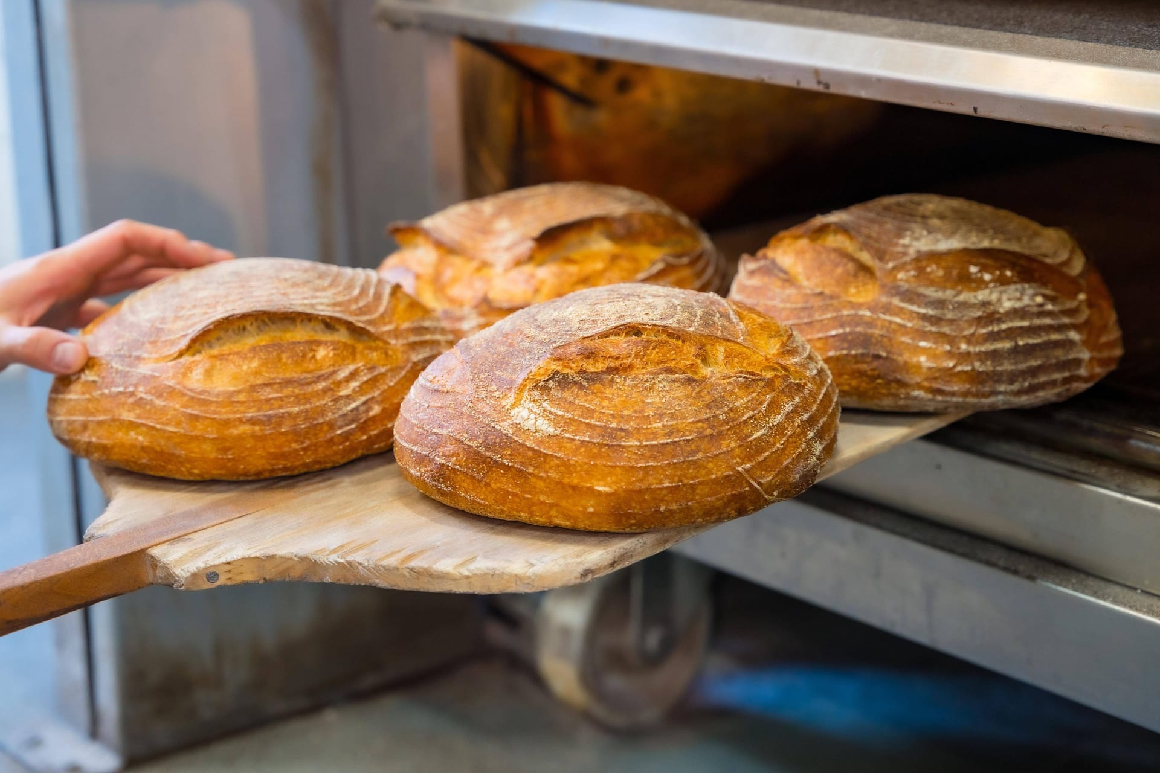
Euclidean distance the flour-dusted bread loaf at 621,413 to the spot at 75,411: 35.0cm.
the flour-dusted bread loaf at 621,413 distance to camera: 93.8cm.
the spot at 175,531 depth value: 93.8cm.
